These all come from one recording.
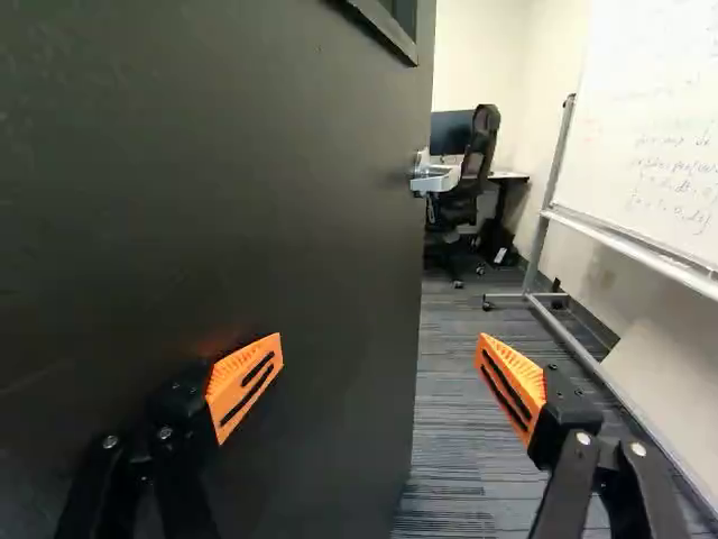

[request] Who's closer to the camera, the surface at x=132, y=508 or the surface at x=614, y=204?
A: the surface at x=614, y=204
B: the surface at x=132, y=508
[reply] B
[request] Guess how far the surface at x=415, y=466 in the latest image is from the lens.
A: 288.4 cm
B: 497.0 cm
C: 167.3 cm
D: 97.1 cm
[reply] D
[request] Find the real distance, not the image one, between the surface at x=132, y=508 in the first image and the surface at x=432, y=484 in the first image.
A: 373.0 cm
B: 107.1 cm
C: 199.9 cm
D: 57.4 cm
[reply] B
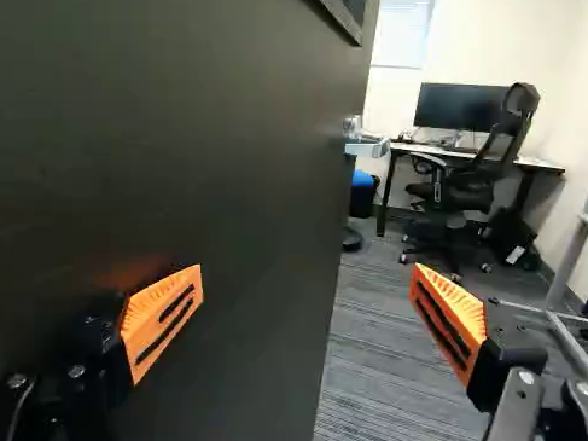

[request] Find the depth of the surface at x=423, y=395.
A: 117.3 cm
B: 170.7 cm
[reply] A
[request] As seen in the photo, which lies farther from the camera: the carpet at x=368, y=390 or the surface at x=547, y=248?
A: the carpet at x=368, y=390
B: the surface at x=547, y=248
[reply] B
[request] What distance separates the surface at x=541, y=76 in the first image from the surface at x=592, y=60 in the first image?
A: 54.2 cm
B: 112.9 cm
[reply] B
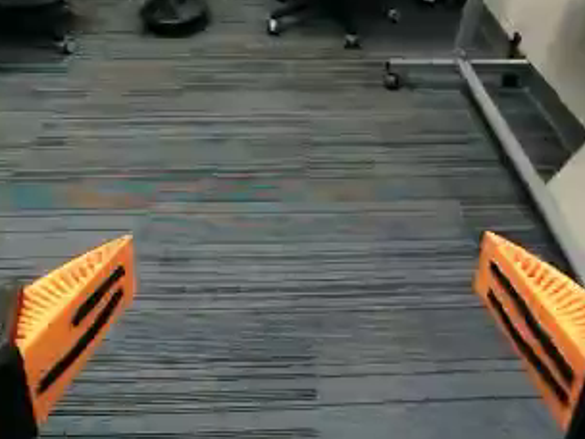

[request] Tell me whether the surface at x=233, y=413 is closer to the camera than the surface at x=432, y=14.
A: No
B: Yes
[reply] B
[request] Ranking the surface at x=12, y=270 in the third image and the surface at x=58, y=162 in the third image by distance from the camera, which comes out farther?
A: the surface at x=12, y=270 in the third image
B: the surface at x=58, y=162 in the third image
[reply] B
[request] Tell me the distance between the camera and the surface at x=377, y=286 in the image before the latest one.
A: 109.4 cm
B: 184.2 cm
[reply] B
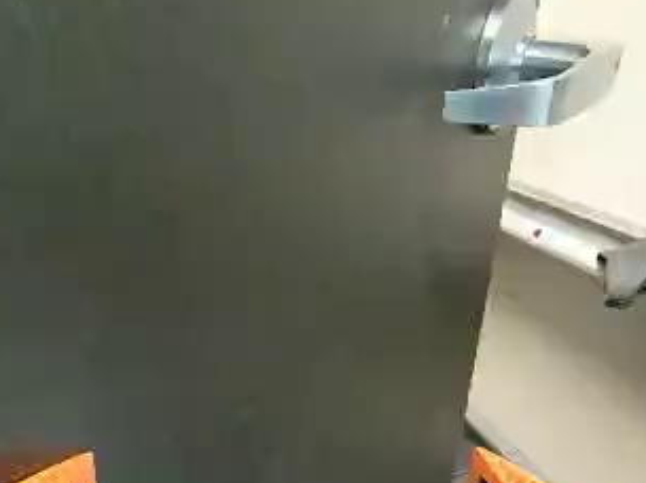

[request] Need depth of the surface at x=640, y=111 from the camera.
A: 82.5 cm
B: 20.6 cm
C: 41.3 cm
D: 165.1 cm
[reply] A
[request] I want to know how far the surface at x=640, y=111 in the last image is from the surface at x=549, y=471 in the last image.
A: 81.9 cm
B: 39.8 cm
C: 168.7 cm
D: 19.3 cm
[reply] A
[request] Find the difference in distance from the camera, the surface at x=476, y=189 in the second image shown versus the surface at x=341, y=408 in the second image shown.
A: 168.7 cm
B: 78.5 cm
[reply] B
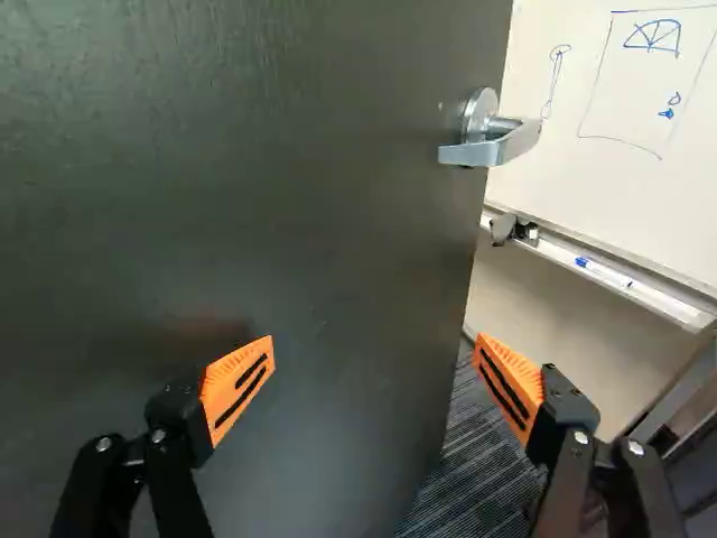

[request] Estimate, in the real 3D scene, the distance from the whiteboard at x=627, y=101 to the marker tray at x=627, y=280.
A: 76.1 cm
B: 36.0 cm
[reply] B
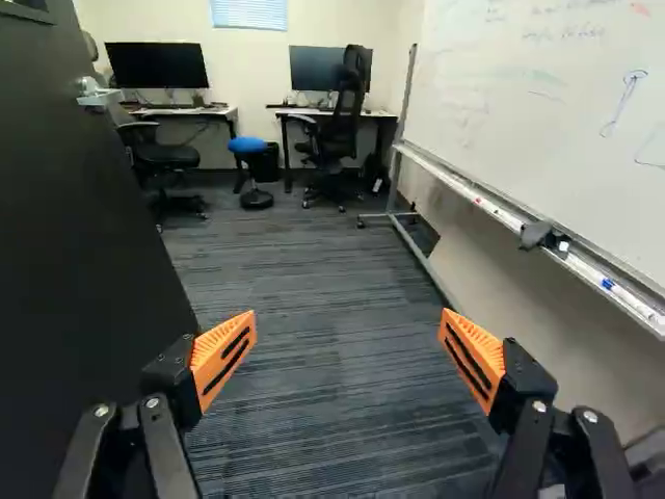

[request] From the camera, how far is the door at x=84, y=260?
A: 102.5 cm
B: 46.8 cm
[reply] B
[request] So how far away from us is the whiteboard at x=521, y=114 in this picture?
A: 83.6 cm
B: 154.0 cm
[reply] A
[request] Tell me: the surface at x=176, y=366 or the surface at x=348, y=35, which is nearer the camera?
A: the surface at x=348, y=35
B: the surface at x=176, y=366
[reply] B
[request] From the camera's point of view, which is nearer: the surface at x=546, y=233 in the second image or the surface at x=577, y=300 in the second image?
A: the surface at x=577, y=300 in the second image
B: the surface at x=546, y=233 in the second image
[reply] A
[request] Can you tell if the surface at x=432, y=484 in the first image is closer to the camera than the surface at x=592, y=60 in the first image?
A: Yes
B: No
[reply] A
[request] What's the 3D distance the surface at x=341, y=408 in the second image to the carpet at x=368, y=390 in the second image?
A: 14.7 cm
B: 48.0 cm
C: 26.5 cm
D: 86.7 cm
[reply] A
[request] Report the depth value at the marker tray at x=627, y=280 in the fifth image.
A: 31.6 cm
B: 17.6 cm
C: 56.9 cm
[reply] C
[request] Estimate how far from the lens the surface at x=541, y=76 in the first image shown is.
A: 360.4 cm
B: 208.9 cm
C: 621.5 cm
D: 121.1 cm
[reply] B
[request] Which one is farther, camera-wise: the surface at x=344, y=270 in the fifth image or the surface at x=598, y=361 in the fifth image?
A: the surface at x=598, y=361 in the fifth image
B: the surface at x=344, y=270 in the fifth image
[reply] A
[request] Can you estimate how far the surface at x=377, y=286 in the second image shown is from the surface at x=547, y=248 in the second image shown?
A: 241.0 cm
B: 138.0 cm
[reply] B
